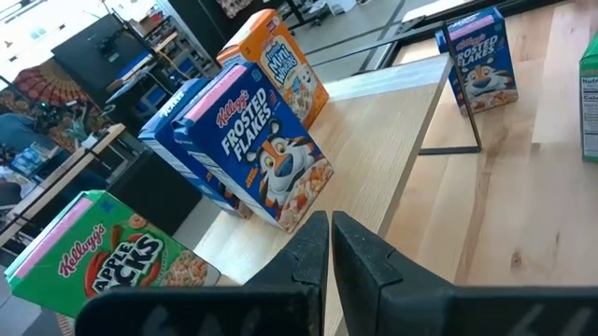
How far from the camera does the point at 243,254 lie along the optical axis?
27.1 centimetres

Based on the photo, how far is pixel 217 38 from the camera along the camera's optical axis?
15.872 ft

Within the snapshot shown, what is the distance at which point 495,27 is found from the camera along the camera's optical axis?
0.35 metres

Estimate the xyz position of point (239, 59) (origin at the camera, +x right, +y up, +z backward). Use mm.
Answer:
(-61, 111, -299)

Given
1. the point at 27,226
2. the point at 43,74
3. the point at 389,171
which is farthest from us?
the point at 43,74

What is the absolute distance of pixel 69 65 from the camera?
2.51 m

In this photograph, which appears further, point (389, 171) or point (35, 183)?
point (35, 183)

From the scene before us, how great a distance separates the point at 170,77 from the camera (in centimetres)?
301.2

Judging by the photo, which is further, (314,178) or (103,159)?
(103,159)

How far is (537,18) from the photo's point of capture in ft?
1.64

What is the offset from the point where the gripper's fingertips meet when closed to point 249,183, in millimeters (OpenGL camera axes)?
(-49, 10, -117)

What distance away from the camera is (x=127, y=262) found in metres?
0.21

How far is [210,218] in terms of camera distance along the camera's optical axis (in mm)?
2267

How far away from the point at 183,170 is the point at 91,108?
120.13 inches

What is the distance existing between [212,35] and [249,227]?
204.34 inches

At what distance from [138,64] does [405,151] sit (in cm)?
325.3

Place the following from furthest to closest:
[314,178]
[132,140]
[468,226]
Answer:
1. [132,140]
2. [468,226]
3. [314,178]

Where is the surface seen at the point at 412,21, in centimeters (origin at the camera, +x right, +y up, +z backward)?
(25.6, 34.4, -69.4)

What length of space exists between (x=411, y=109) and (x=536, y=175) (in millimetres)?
172

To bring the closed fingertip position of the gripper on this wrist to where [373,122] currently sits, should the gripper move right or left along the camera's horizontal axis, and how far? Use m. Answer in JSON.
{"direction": "right", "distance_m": 0.060}

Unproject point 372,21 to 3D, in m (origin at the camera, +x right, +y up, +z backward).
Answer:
(0.731, 1.541, -3.113)

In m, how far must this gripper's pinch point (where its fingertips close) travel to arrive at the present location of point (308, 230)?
0.02

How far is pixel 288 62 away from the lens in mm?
336

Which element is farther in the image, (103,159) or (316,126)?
(103,159)

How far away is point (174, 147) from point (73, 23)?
4.69 meters

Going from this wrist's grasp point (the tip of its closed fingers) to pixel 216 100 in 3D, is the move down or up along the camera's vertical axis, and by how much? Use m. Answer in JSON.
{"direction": "up", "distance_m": 0.067}

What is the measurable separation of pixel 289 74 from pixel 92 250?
24.6cm
